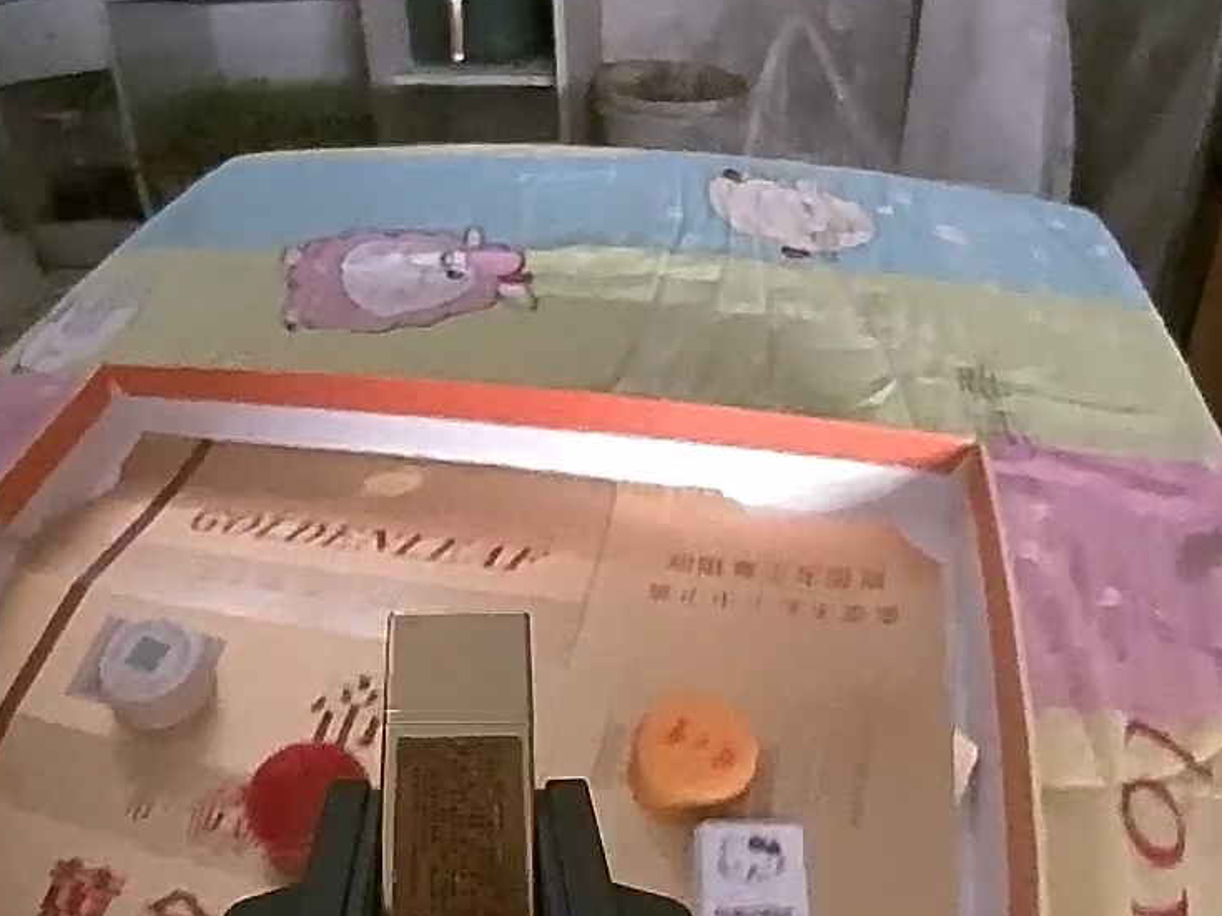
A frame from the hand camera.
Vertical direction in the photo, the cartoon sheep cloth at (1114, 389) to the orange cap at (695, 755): down.
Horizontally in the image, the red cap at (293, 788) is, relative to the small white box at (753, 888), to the left.
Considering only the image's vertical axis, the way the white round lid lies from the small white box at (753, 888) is up.
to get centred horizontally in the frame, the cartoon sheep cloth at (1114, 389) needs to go left.
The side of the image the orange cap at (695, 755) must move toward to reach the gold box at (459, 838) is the left.
